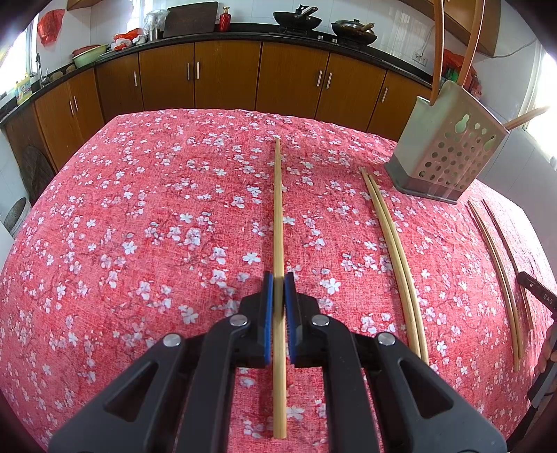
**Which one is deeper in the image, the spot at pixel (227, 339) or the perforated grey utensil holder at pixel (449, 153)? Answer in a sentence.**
The perforated grey utensil holder at pixel (449, 153) is further away.

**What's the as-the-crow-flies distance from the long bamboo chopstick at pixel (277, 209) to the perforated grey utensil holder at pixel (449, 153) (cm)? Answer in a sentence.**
I'd say 19.9 centimeters.

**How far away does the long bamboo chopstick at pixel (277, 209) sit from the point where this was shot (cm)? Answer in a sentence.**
The long bamboo chopstick at pixel (277, 209) sits about 16.4 centimeters away.

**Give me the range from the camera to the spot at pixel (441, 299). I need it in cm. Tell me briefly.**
Close to 13.4 centimeters.

